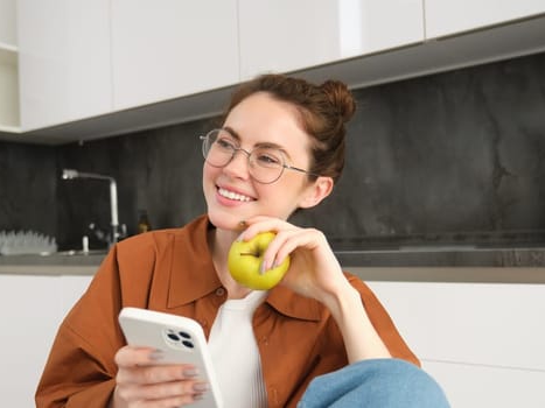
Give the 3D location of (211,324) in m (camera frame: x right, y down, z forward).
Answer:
(-0.10, 0.21, 1.05)

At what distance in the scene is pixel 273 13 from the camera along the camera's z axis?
2.01 meters

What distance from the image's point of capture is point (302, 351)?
1.01 m

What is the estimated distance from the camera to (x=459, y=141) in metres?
2.12

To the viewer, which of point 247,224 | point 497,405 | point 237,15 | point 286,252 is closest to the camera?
point 286,252

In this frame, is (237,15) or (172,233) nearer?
(172,233)

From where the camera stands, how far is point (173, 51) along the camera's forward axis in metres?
2.26

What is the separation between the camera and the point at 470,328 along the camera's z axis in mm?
1502

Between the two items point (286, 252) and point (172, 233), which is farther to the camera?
point (172, 233)

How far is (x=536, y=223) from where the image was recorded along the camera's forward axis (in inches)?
78.8

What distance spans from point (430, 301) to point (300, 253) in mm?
680

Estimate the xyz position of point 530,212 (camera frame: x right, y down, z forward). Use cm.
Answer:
(81, 3, 201)

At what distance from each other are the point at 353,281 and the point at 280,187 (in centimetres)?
22

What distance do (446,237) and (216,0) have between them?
1.13 meters

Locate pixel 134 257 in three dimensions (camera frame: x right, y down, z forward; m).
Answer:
(-0.25, 0.10, 1.10)

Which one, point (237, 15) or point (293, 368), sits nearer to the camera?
point (293, 368)

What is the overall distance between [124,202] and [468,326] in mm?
1908

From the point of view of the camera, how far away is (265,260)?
0.85 meters

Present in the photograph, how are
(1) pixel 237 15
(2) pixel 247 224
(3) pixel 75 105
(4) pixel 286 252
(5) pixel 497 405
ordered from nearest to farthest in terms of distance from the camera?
(4) pixel 286 252 → (2) pixel 247 224 → (5) pixel 497 405 → (1) pixel 237 15 → (3) pixel 75 105

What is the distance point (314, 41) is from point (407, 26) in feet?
0.96

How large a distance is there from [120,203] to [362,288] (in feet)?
6.86

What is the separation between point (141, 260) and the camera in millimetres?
1095

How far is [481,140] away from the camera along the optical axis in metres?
2.08
